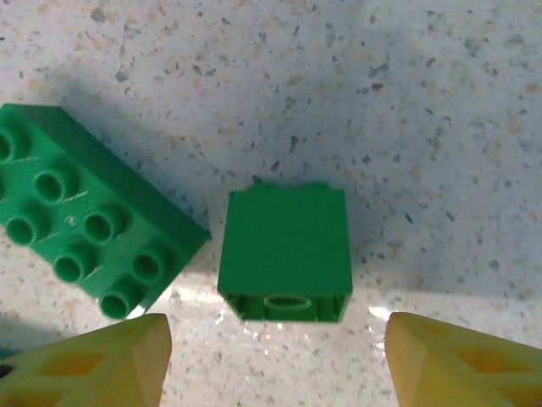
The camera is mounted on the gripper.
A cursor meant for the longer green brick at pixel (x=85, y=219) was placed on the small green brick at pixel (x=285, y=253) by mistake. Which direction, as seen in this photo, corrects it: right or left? left
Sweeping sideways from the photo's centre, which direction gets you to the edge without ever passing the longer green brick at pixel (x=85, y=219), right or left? right
